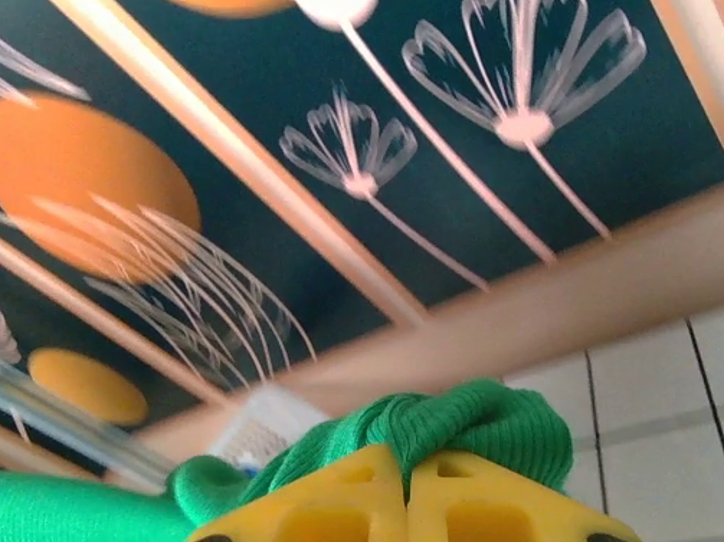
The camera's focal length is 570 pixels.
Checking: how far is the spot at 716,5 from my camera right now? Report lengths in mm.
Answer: 351
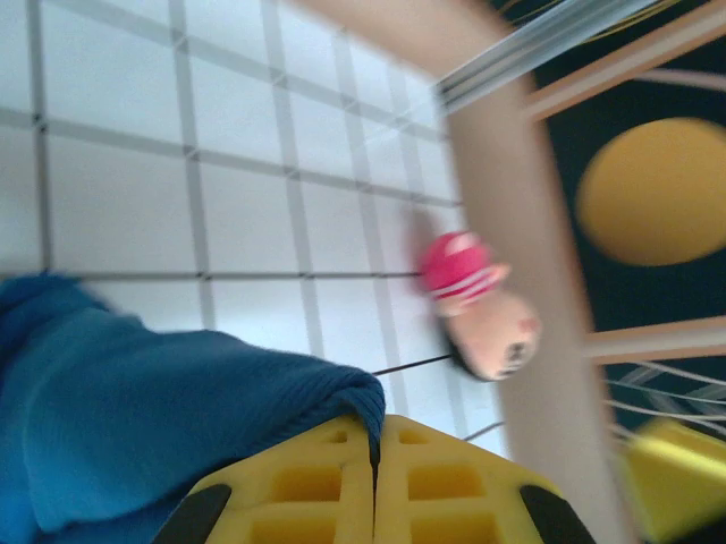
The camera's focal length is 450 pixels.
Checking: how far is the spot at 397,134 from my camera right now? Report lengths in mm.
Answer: 564
